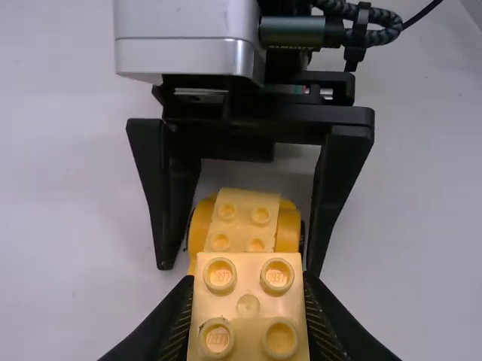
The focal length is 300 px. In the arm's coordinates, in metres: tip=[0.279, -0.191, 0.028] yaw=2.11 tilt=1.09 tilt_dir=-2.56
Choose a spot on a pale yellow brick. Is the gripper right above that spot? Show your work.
Pale yellow brick: at (248, 305)
Going straight down, the gripper lands at: (248, 289)
Error right in the image ≈ 0.001 m
Error up in the image ≈ -0.006 m
Image right, in the arm's axes = (cos(yaw), sin(yaw)) = (cos(2.11), sin(2.11)) = (-0.513, 0.858)
Image up, in the arm's axes = (-sin(yaw), cos(yaw)) = (-0.858, -0.513)
Move = error right × image right + error up × image up = 0.001 × (-0.513, 0.858) + (-0.006) × (-0.858, -0.513) = (0.005, 0.004) m
Goal = tip + move = (0.279, -0.191) + (0.005, 0.004) = (0.284, -0.187) m
Length of the move = √(0.005² + 0.004²) = 0.006 m
Lined up (within 0.02 m)? 0.006 < 0.02, so yes
